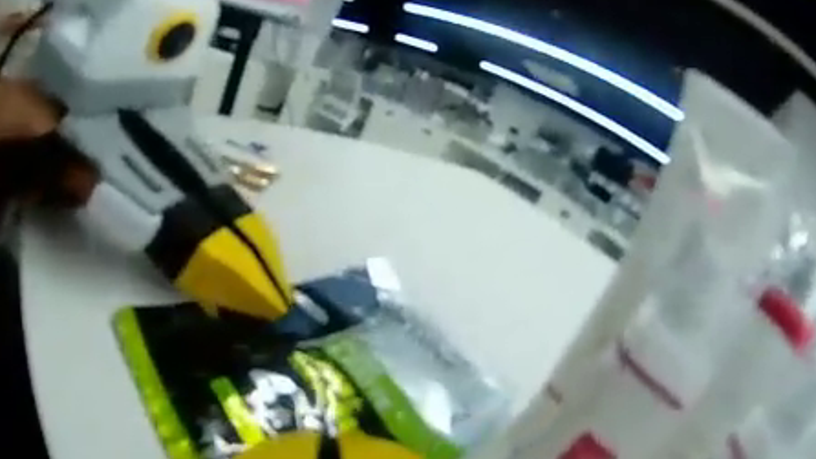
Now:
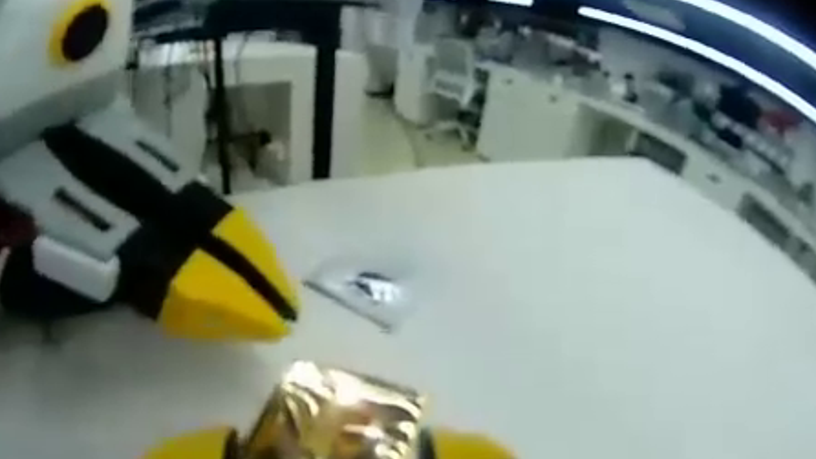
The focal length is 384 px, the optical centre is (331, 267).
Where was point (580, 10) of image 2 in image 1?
[482, 63]
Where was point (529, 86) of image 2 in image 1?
[407, 119]
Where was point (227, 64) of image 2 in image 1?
hidden
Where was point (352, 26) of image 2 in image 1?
[267, 39]
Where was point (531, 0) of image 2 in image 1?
[436, 48]
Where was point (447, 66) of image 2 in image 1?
[336, 92]
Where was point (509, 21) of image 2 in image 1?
[409, 62]
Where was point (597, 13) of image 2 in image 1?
[496, 69]
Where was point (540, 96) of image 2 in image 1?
[416, 128]
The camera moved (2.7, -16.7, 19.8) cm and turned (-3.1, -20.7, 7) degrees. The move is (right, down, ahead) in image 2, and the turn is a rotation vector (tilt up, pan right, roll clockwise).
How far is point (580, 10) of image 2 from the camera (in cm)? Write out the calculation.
Same point in image 1: (482, 63)
Lens distortion: too large to triangulate
Depth ~ 285.9 cm
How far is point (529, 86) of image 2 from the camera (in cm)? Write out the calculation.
Same point in image 1: (407, 119)
Lens distortion: too large to triangulate
Depth ~ 212.2 cm
